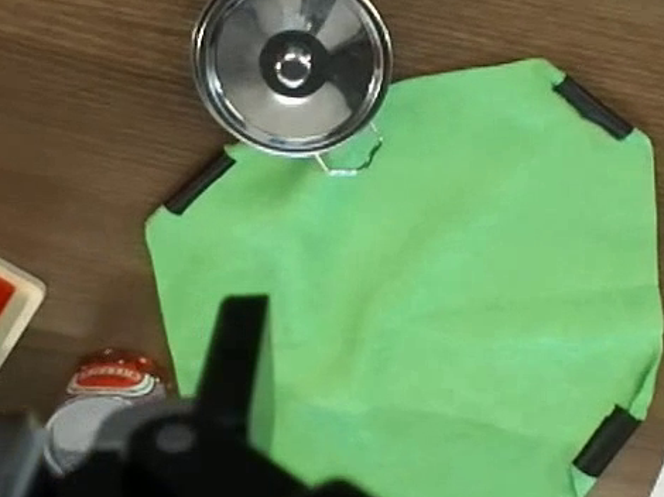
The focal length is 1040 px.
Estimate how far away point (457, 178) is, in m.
0.597
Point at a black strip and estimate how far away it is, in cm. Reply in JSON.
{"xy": [591, 109], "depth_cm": 57.8}
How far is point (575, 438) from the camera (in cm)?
66.4
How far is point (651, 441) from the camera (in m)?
0.667
